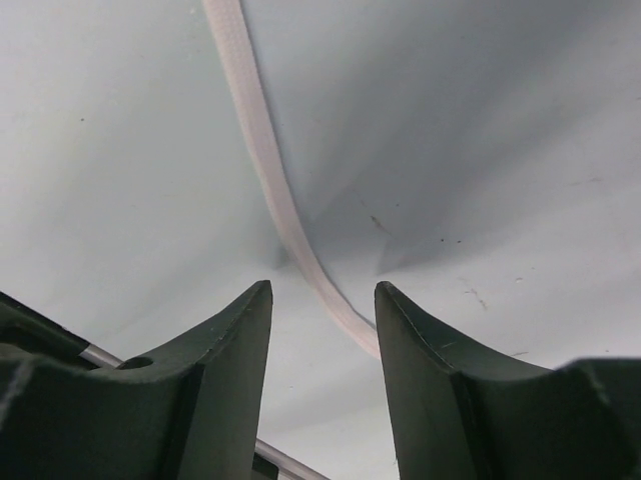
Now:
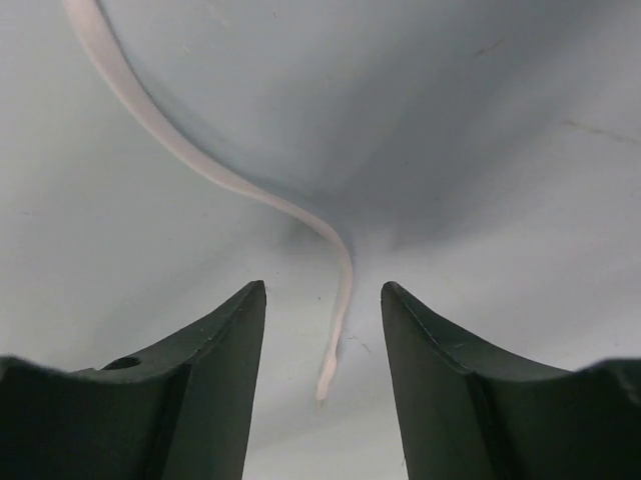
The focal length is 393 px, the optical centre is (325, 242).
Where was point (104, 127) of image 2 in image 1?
out of view
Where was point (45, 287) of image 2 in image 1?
[103, 218]
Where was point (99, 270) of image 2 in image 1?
[173, 195]
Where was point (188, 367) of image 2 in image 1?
on the gripper
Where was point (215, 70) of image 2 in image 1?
out of view
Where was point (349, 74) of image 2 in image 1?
out of view
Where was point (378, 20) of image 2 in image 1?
out of view
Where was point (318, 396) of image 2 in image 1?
hidden
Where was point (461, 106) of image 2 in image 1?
out of view
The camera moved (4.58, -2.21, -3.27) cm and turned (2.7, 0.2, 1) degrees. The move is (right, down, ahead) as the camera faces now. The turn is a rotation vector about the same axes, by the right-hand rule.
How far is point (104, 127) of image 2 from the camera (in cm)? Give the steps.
Same point in image 1: out of view, so can't triangulate
Depth by eye ≈ 13.5 cm
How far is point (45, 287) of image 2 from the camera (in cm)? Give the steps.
Same point in image 1: (103, 218)
Lens distortion: small
Corrected for the turn = (103, 218) rotated by (-2.7, -0.2, -1) degrees = (101, 240)
Disparity in x = 101 − 45 = 56 px
Pixels from centre = 101 − 325 = -224 px
Depth = (focal length × move right − pixels from centre × move ahead) / disparity = (393 × 4.58 − (-224) × (-3.27)) / 56 = (1799.94 − 732.48) / 56 = 1067.46 / 56 = 19.1 cm
